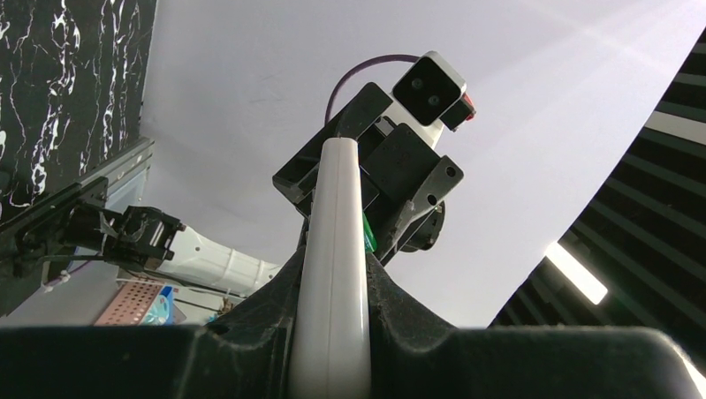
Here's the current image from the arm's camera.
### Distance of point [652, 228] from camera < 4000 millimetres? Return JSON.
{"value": true}

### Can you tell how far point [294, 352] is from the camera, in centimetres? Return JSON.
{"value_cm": 7.5}

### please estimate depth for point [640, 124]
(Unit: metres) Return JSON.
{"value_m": 0.801}

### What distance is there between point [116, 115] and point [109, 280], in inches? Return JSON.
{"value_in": 14.9}

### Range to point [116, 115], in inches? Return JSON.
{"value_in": 23.1}

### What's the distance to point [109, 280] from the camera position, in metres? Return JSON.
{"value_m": 0.771}

